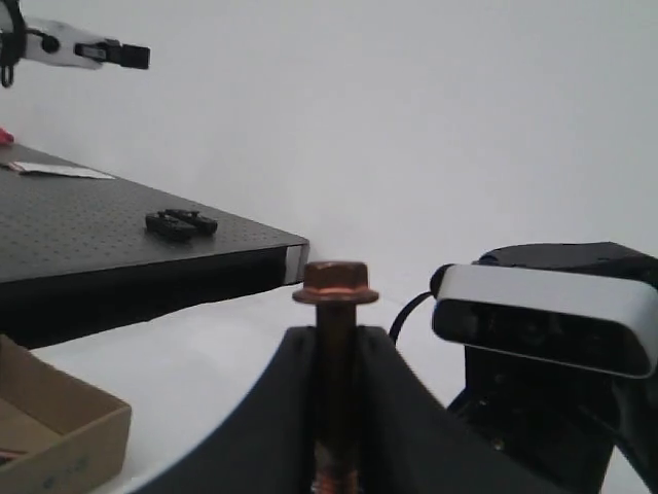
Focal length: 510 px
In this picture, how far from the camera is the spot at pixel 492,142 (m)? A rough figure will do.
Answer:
0.73
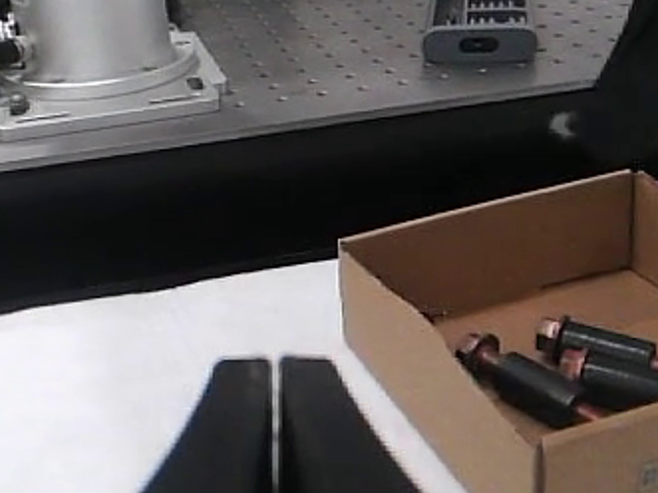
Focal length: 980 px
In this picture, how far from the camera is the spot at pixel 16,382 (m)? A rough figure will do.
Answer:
0.42
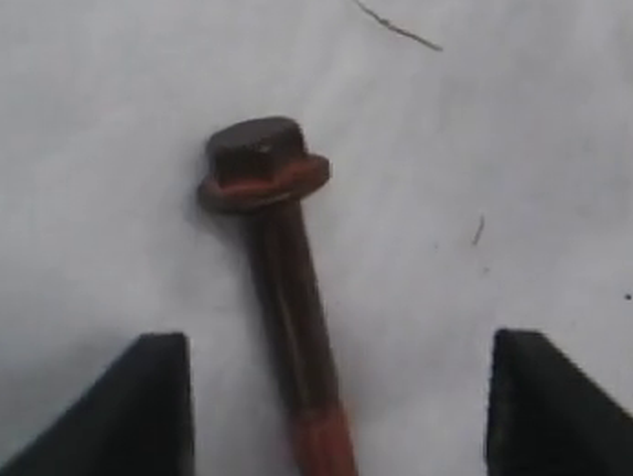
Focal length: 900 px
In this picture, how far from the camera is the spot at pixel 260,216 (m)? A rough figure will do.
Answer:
0.14
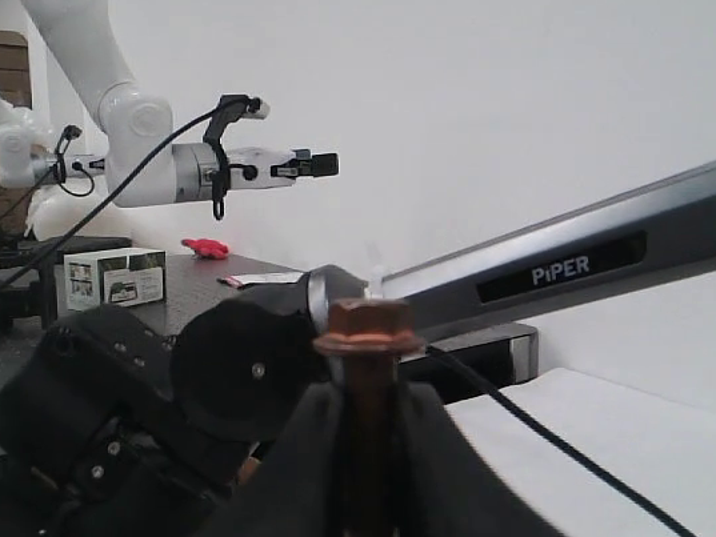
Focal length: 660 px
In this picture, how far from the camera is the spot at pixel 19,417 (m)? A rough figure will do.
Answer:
0.31
